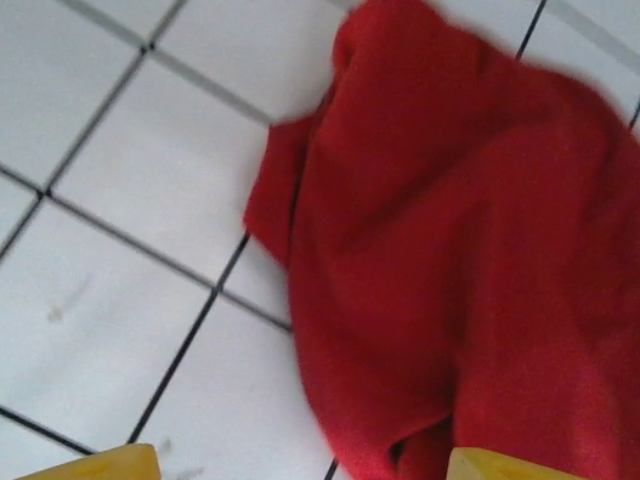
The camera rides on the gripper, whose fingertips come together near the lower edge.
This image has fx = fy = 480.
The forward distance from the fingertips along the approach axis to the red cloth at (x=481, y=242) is 162 mm.
